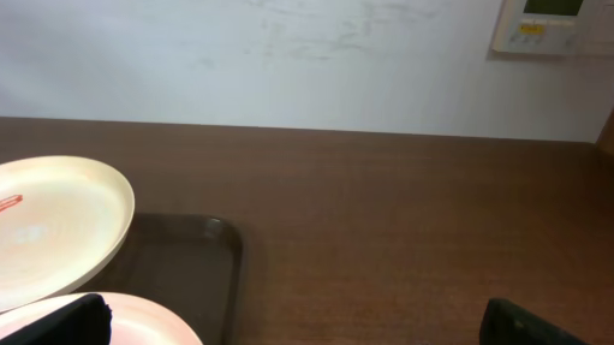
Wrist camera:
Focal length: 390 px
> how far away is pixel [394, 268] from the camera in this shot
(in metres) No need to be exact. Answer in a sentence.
The depth of pixel [394, 268] is 0.36 m.
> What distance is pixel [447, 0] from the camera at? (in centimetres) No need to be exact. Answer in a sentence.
Along the camera's viewing axis, pixel [447, 0] is 55 cm out.
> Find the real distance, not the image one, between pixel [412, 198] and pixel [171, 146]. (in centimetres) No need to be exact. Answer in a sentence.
A string stretched from pixel [412, 198] to pixel [171, 146] would measure 33 cm.
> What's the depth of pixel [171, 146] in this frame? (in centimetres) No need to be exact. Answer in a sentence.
Relative to the camera, pixel [171, 146] sits at a depth of 54 cm.
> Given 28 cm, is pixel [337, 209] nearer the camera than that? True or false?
False
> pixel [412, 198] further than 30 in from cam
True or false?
False
